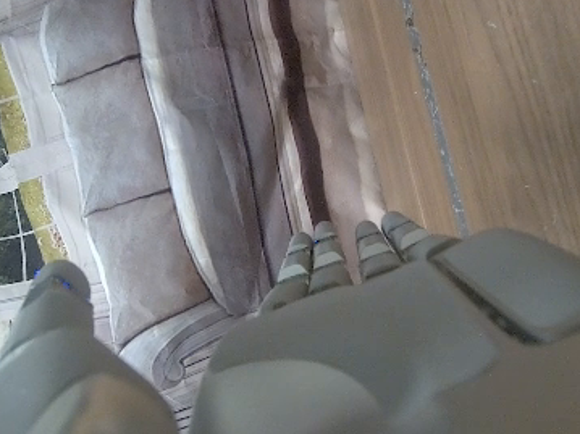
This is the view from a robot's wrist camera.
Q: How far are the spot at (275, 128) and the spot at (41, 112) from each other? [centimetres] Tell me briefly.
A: Estimated: 36.2 cm.
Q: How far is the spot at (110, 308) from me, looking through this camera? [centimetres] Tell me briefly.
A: 55.2 cm, roughly.
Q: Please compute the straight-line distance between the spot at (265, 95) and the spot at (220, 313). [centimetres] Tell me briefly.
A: Roughly 31.2 cm.
